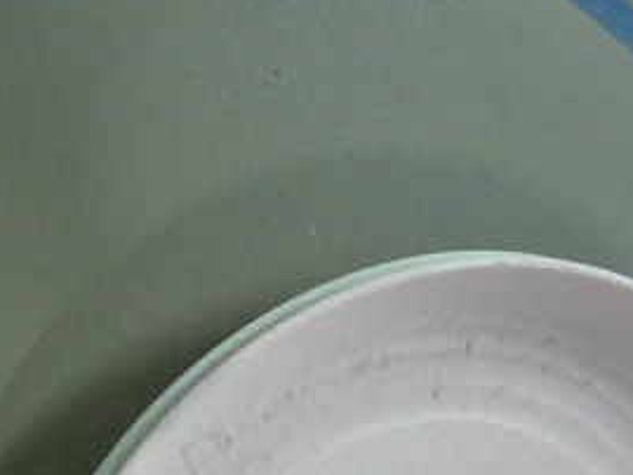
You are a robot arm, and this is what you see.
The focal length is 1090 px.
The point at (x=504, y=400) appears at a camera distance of 0.274 m.
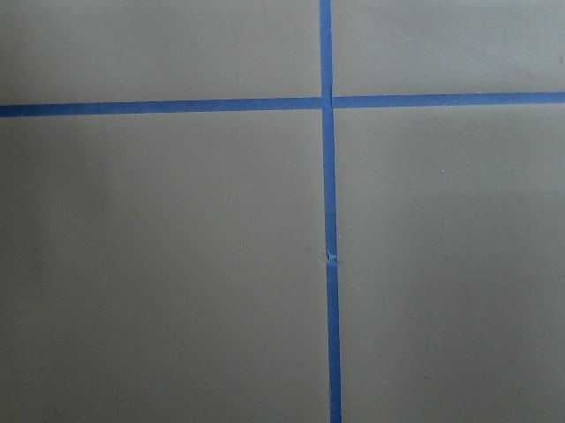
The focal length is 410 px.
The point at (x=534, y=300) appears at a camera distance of 0.358 m.
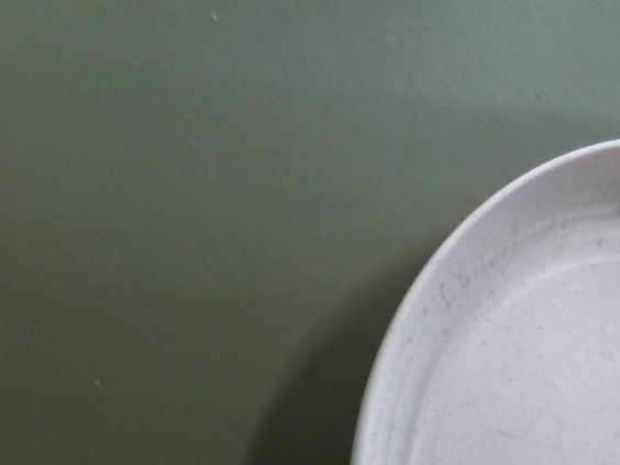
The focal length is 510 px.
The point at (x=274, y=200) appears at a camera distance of 0.178 m.
